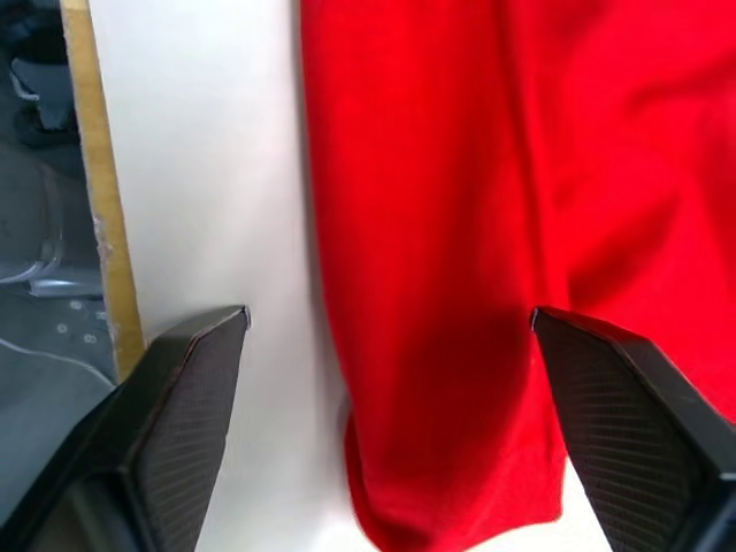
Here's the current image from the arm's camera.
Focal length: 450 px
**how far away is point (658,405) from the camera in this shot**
Its depth is about 62 mm.

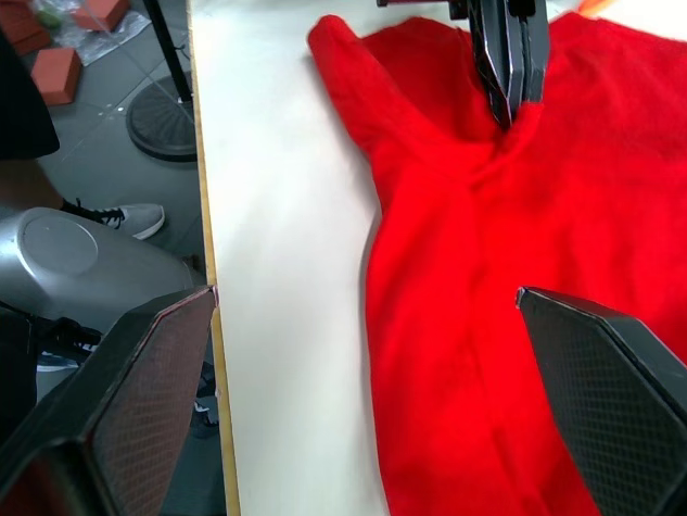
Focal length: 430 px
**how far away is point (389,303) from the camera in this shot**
Its depth is about 184 mm.

